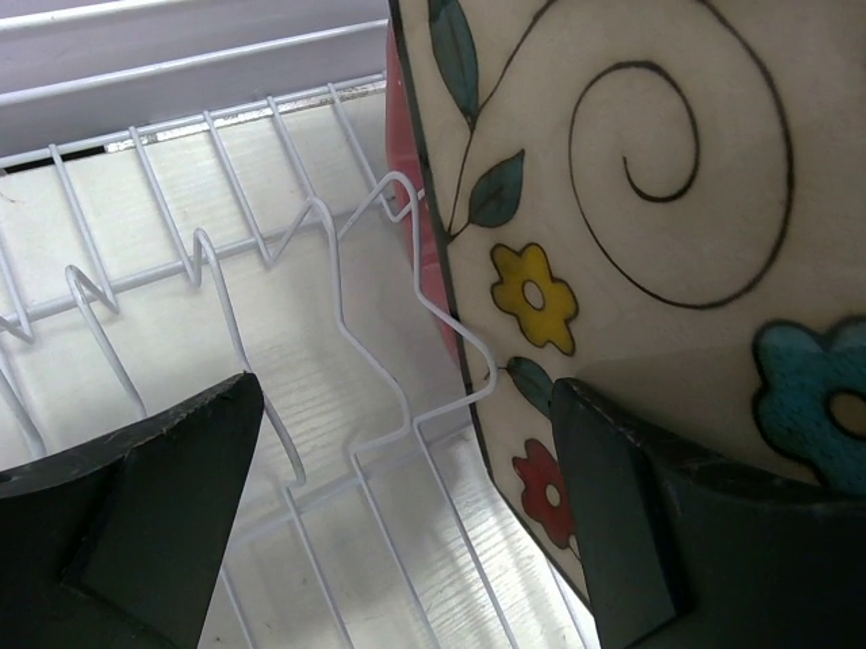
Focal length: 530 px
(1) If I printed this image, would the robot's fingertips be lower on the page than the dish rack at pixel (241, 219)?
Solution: Yes.
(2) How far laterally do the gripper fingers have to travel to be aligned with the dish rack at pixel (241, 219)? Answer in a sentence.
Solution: Taken left-right from the claw, the dish rack at pixel (241, 219) is located 75 millimeters to the left.
